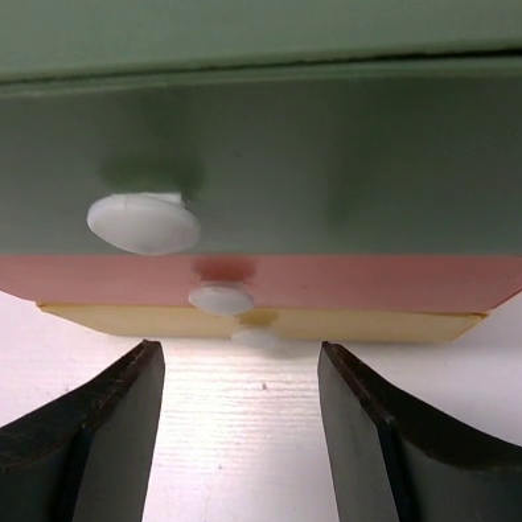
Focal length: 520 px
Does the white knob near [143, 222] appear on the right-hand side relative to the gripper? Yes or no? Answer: no
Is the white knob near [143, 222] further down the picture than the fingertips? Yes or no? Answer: no
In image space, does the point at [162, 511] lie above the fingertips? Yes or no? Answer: no
